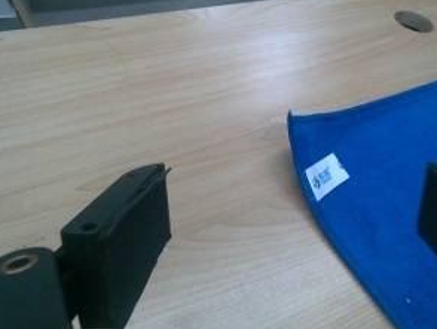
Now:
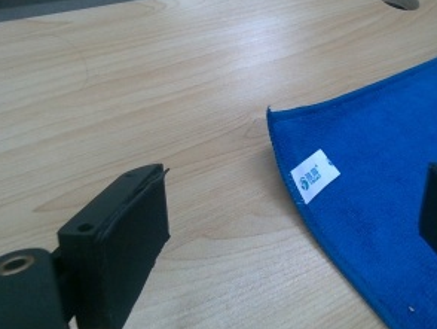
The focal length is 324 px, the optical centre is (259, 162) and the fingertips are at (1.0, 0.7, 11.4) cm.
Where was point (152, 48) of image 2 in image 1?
[184, 55]
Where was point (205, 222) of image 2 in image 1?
[224, 210]
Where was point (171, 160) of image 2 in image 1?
[196, 154]
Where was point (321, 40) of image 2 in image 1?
[338, 56]
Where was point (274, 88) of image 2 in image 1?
[291, 97]
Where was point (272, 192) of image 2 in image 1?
[286, 189]
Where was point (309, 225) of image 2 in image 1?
[319, 220]
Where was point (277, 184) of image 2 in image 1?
[291, 181]
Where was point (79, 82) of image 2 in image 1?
[118, 81]
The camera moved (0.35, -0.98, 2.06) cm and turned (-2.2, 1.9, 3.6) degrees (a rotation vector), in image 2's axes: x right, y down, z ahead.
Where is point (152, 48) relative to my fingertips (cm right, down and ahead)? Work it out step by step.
Match in image 1: (184, 55)
Lens distortion: small, but the parallax is too slight for a reliable depth
Estimated depth ~ 25.9 cm
Right of the camera = (x - centre x) * depth / focal length = (152 - 259) * 25.9 / 324 = -8.6 cm
Down from the camera = (y - centre y) * depth / focal length = (48 - 162) * 25.9 / 324 = -9.1 cm
Offset = (right, down, depth) - fingertips = (-8.6, -9.1, 25.9) - (1.0, 0.7, 11.4) = (-9.6, -9.8, 14.5) cm
Between the fingers? no
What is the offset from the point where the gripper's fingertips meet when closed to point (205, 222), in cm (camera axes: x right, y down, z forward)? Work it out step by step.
Match in image 1: (224, 210)
Lens distortion: small
Corrected for the turn = (224, 210) rotated by (2.2, -1.9, -3.6) degrees = (216, 200)
Disparity in y = 200 - 222 = -22 px
Pixels from centre = 200 - 162 = 38 px
Depth = (focal length * move down - pixels from centre * move ahead) / disparity = (324 * (-0.98) - 38 * 2.06) / (-22) = (-317.52 - 78.28) / (-22) = -395.8 / (-22) = 18.0 cm
Right of the camera = (x - centre x) * depth / focal length = (205 - 259) * 18.0 / 324 = -3.0 cm
Down from the camera = (y - centre y) * depth / focal length = (222 - 162) * 18.0 / 324 = 3.3 cm
Offset = (right, down, depth) - fingertips = (-3.0, 3.3, 18.0) - (1.0, 0.7, 11.4) = (-4.0, 2.6, 6.6) cm
Between the fingers? no
